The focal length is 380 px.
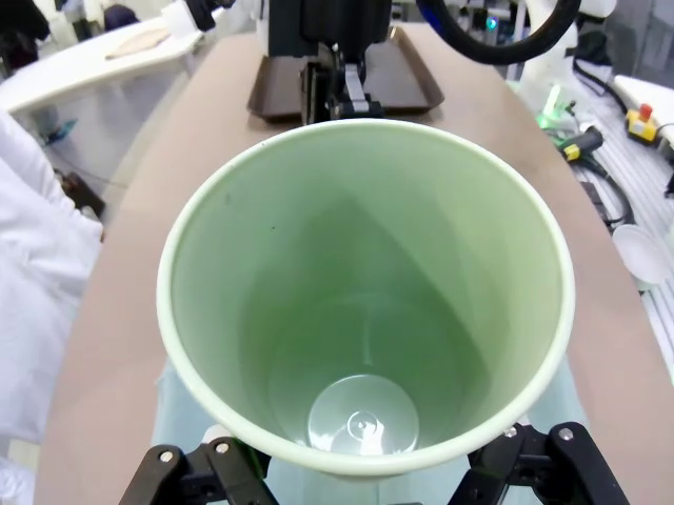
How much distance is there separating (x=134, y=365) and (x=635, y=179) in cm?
95.2

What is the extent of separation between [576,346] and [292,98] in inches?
20.38

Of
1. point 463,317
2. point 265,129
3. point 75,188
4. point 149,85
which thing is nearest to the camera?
point 463,317

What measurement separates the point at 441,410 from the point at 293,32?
0.807 feet

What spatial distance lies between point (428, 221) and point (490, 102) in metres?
0.533

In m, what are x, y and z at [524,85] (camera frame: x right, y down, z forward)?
(0.455, -0.418, 0.782)

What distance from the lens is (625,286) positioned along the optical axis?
12.74 inches

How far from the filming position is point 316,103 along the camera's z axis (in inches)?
10.64

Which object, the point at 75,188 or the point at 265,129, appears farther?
the point at 75,188

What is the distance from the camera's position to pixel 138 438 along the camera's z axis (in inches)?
10.13

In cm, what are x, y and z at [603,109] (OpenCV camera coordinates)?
(76.0, -42.3, 84.1)

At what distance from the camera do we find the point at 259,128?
1.706 ft

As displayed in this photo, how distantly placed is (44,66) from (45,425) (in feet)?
4.894

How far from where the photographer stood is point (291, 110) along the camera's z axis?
0.539 m

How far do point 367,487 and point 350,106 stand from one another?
250 millimetres

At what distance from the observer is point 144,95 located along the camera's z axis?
2646 millimetres

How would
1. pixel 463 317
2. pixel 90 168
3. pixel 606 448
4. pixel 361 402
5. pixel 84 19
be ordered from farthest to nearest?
pixel 84 19, pixel 90 168, pixel 606 448, pixel 361 402, pixel 463 317

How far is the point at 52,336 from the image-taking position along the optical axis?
321 mm

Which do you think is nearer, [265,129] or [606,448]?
[606,448]

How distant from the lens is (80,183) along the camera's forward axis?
1607 mm

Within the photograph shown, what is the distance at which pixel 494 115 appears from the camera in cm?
52.8

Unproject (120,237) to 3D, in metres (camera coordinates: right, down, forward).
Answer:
(-0.253, -0.025, 0.400)

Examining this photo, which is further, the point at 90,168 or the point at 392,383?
the point at 90,168
